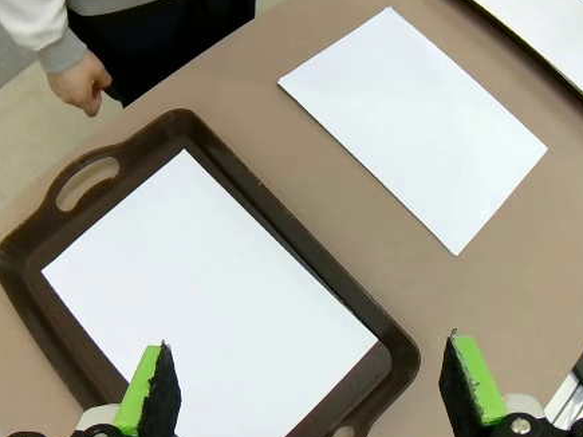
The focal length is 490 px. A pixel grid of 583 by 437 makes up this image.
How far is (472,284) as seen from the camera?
0.511m

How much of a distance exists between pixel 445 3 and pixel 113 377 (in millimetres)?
667

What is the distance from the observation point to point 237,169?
517 mm

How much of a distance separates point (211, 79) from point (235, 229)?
20.1 cm

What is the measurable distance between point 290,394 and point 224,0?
1.879ft

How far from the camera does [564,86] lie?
2.001 feet

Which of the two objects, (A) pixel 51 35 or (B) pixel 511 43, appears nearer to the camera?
(A) pixel 51 35

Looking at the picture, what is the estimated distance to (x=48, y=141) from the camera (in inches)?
58.93

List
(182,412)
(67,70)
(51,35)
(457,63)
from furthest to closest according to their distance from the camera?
(457,63) → (67,70) → (51,35) → (182,412)

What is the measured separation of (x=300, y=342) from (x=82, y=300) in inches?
9.12

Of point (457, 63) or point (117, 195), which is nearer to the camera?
point (117, 195)

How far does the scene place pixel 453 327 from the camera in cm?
49.4

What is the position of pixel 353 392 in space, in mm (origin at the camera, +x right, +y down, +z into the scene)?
(61, 174, 461)

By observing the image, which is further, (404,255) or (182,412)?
(404,255)

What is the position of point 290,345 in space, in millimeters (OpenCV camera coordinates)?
(-1, 127, 472)

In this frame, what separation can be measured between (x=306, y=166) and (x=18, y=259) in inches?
13.56

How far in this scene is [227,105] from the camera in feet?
1.857

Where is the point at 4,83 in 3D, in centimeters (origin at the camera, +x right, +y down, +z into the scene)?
(-109.5, -50.4, 156.5)

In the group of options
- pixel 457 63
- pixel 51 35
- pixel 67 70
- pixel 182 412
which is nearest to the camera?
pixel 182 412

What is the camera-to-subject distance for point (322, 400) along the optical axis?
0.456m

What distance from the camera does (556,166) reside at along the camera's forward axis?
57.1cm

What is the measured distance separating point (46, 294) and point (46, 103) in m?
1.333

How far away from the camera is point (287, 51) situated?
59.8cm
